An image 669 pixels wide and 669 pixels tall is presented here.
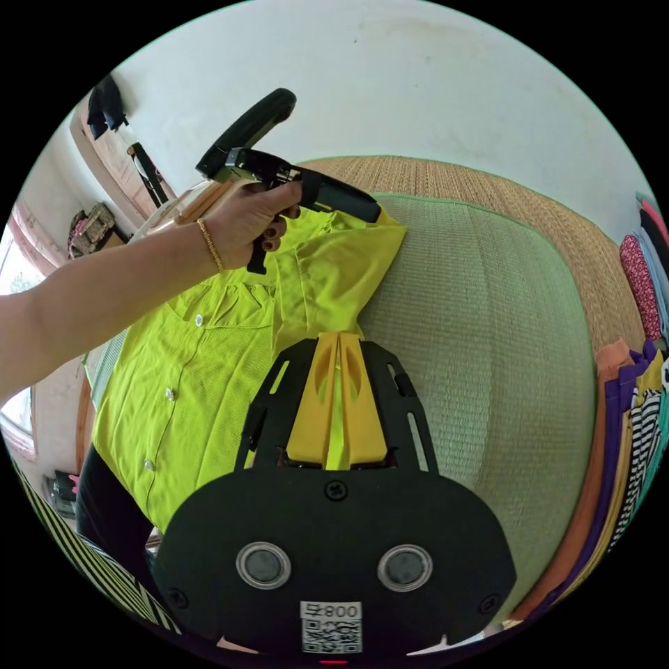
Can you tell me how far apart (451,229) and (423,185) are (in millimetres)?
195

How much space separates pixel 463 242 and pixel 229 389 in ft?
1.408

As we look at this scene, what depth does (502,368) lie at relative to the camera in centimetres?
18.1

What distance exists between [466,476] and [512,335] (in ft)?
0.592

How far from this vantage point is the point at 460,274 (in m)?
0.242

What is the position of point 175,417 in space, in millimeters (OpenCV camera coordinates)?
(-265, 126, 239)

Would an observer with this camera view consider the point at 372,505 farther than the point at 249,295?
No

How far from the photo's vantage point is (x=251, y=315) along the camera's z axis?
285 millimetres

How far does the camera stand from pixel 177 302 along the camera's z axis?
0.355m

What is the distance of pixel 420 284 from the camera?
9.84 inches

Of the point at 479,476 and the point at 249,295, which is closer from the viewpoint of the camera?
the point at 479,476

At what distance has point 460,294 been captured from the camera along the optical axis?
23.0 cm

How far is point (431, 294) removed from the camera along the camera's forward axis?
0.788 feet

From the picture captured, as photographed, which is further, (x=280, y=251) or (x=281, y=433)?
(x=280, y=251)

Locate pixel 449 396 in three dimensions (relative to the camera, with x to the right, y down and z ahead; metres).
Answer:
(0.122, 0.060, 0.187)

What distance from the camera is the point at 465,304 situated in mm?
223

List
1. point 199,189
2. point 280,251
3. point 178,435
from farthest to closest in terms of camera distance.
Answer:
point 199,189 > point 280,251 > point 178,435

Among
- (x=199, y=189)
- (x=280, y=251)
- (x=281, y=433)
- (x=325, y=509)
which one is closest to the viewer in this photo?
(x=325, y=509)

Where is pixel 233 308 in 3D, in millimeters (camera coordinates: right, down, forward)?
(-174, -55, 300)

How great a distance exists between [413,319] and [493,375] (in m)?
0.120

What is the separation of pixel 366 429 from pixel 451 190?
546mm

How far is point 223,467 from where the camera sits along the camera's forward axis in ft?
0.638

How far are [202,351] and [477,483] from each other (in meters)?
0.417
